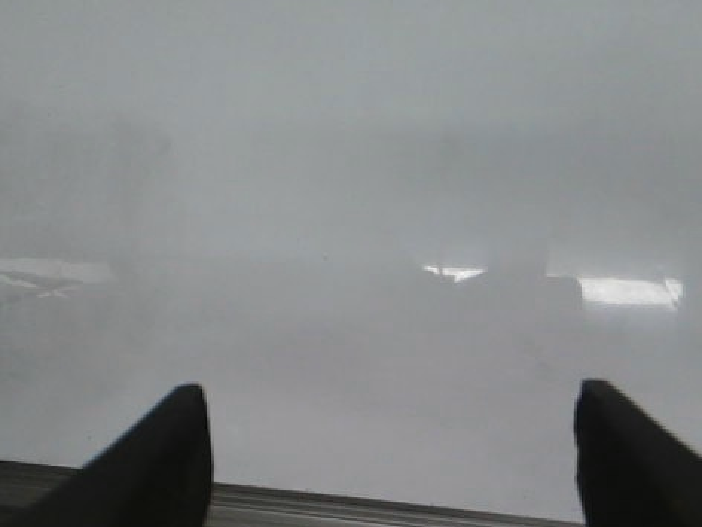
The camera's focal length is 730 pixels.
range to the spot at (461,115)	27 centimetres
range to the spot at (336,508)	29 centimetres
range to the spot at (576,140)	26 centimetres
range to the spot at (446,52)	27 centimetres
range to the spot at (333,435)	29 centimetres
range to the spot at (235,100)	29 centimetres
